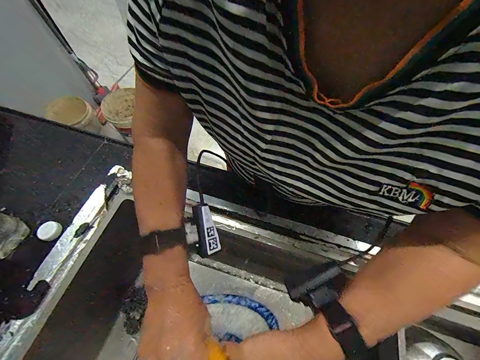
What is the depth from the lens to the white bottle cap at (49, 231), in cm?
34.9
